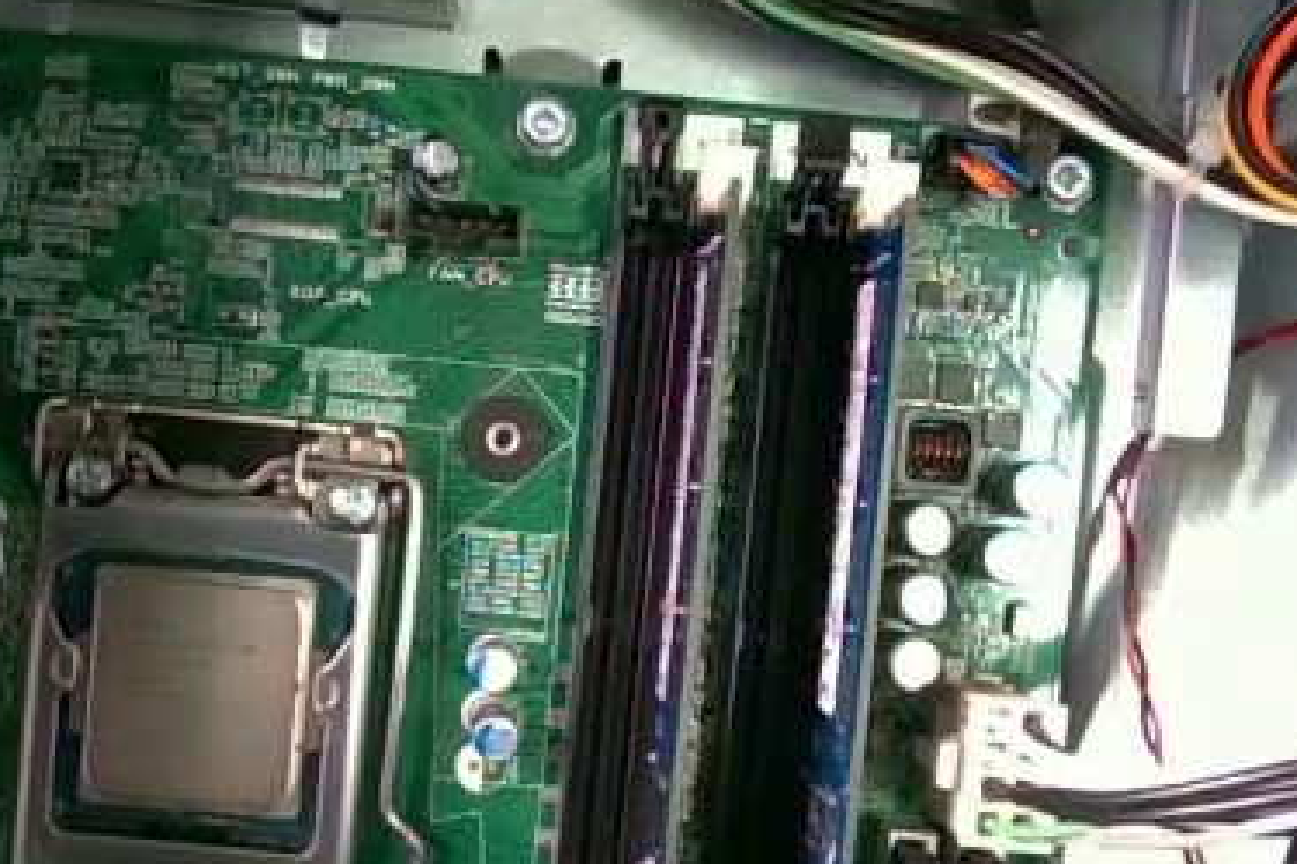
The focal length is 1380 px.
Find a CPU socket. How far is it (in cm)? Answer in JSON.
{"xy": [220, 636], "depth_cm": 18.5}
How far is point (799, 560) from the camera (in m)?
0.180
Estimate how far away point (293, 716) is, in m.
0.185
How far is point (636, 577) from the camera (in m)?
0.188
